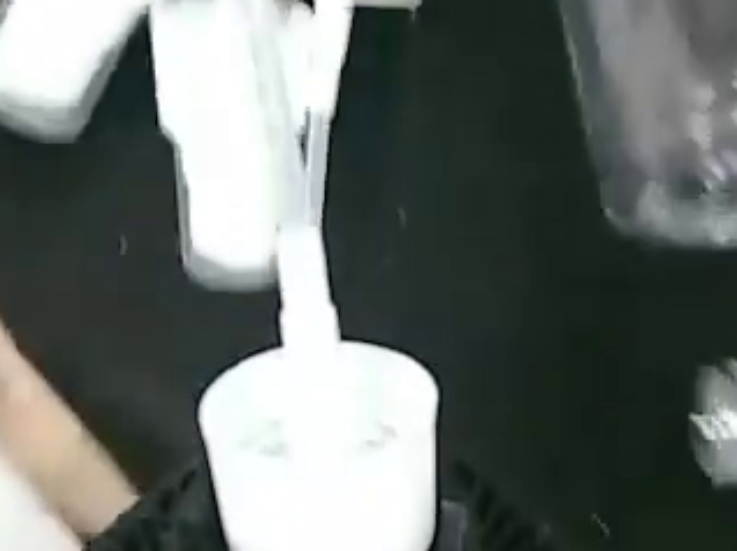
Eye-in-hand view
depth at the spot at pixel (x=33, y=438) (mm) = 203
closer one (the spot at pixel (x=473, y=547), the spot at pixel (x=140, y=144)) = spot at pixel (x=473, y=547)
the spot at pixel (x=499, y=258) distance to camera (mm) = 184
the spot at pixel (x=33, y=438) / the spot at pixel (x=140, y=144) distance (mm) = 64
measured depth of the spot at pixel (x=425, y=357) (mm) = 191
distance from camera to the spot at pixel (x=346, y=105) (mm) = 175
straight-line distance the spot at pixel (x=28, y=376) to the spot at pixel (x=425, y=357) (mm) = 73
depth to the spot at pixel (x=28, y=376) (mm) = 196
